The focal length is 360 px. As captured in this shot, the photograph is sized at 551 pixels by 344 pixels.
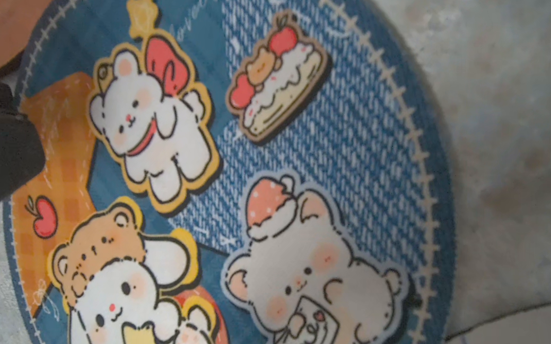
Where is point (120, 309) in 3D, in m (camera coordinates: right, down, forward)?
(-0.060, 0.050, 0.141)

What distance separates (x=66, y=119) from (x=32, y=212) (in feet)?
0.145

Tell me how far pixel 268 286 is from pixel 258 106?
0.172 ft

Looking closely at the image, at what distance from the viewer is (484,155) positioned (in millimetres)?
88

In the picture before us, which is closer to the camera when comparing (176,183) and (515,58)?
(515,58)

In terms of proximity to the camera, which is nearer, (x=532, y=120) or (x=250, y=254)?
(x=532, y=120)

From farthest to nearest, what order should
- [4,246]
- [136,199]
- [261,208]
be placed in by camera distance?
[4,246], [136,199], [261,208]

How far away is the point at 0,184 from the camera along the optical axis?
13.6cm

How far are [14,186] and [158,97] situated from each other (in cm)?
6.4

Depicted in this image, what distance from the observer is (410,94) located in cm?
9.4

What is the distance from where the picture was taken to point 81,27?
0.470ft

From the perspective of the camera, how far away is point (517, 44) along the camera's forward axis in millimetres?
85

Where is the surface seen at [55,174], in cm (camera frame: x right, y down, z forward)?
(-8.9, 0.2, 15.4)

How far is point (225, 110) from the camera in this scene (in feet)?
0.383

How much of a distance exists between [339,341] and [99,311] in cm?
9.9

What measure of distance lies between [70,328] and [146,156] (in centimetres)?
8.1

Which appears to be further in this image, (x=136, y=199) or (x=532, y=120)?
(x=136, y=199)

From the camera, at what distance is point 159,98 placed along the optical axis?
0.421ft

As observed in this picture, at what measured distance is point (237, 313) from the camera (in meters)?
0.117

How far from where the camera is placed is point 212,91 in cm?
11.9

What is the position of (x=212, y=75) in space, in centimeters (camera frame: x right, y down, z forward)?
(-2.0, -2.8, 11.9)

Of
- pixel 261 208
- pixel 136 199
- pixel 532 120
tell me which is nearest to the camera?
pixel 532 120

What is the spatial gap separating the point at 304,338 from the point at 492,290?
5.5cm
